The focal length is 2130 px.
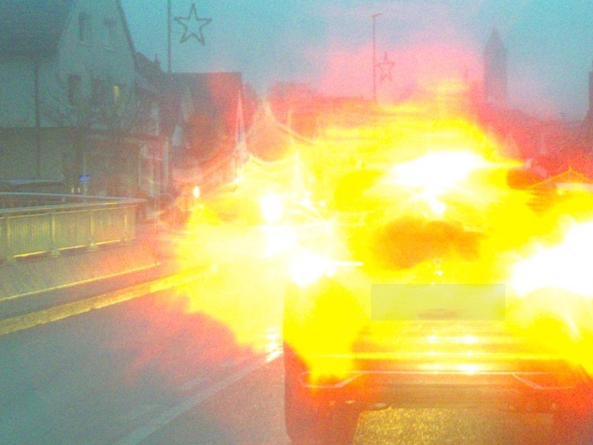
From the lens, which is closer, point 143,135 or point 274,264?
point 274,264

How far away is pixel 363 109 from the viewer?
11.3 metres

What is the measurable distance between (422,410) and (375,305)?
61 cm

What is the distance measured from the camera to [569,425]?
36.6ft

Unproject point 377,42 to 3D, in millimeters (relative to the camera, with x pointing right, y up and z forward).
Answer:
(419, 928, 11073)

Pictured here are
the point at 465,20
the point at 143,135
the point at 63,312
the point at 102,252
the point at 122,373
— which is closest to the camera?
the point at 465,20

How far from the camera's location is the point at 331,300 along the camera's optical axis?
37.4 feet

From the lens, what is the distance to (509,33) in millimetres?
11135

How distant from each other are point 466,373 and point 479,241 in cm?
70

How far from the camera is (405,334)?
11.3 meters

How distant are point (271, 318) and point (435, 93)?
148 centimetres

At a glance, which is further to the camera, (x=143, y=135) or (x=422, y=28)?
(x=143, y=135)

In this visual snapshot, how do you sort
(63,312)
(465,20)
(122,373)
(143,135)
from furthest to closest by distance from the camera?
(143,135) → (63,312) → (122,373) → (465,20)

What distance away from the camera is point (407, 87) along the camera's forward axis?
11.3 m

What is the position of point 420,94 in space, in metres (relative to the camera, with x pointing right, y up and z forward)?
(0.65, 0.67, 11.21)

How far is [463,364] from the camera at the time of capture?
36.8 feet

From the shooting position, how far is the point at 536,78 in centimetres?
1110

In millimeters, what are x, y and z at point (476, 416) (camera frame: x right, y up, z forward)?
(952, -1017, 11239)

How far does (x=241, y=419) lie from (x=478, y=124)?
2.95 meters

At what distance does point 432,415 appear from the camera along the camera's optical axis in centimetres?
1126

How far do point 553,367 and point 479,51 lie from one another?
171 centimetres

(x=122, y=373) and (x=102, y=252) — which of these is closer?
(x=122, y=373)

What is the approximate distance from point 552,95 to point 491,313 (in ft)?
3.93
